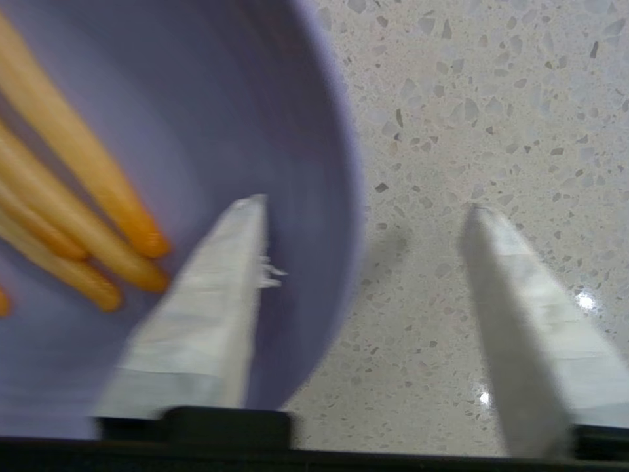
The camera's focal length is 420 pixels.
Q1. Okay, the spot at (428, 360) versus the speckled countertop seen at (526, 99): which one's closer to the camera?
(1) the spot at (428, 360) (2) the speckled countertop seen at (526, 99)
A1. (2) the speckled countertop seen at (526, 99)

